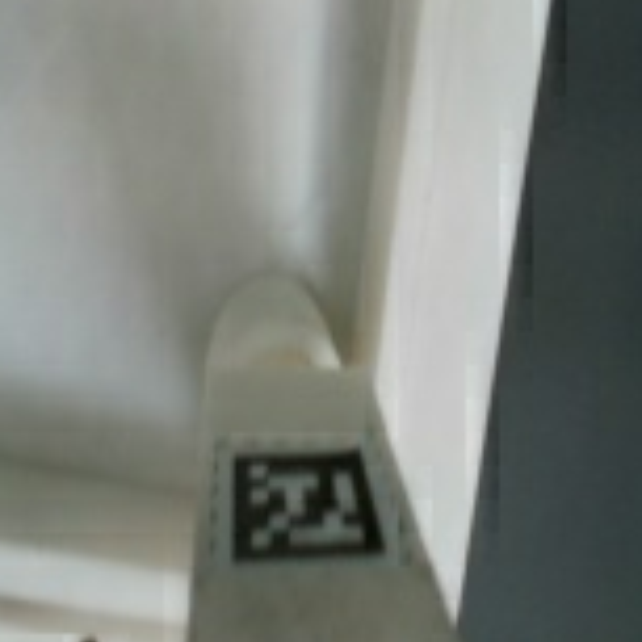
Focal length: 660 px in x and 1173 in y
What's the distance to point (107, 585) from the camera position in centimetres? Answer: 14.2
In terms of depth, which comes first from the camera: point (123, 467) or point (123, 614)? Answer: point (123, 614)
Camera distance of point (169, 576) in centimetres? Answer: 14.4
